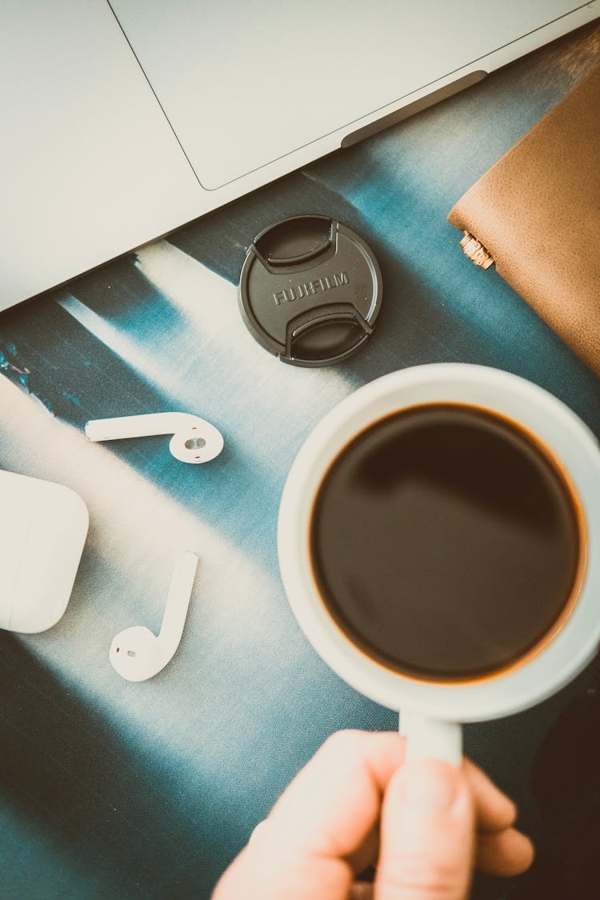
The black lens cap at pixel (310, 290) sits 21.6 centimetres from the camera.
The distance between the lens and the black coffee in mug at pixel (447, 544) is 15.3 centimetres.
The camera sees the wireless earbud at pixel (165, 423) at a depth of 21.6 centimetres.
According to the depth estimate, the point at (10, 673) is 21.6 centimetres from the camera.
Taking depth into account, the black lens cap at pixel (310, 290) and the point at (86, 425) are 8.5 centimetres apart.
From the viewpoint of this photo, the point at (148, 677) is 21.1 centimetres away.
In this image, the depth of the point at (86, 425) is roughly 22.2 centimetres.
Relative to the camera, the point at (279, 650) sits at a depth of 21.3 centimetres.
